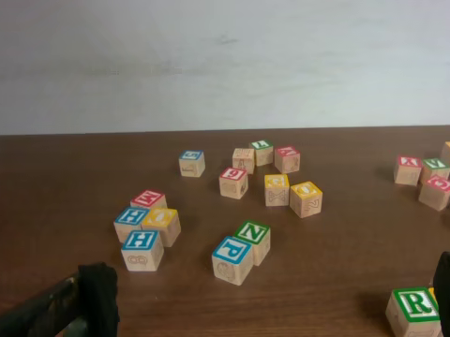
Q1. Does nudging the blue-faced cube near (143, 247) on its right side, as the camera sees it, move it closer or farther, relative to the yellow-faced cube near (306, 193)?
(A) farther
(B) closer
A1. (A)

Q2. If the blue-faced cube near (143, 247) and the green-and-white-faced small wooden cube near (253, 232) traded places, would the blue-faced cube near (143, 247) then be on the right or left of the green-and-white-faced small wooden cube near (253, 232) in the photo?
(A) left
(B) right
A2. (B)

